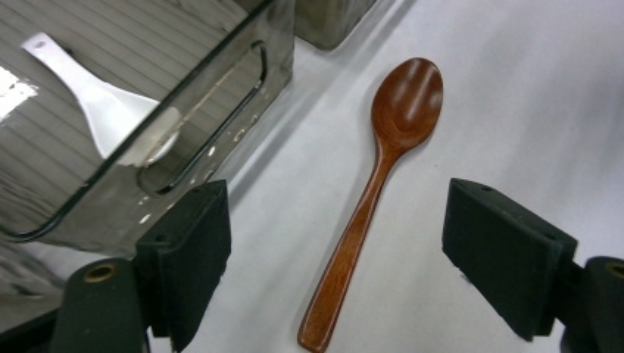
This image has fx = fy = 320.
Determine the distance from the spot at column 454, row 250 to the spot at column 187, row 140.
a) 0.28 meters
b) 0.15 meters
b
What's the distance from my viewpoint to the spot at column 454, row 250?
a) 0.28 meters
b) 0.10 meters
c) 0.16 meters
b
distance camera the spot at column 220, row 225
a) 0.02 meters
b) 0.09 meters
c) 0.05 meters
b
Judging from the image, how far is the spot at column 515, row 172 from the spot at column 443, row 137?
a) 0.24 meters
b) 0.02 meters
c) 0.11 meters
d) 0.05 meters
d
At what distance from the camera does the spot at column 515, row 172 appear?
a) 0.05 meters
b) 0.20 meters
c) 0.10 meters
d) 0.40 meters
b
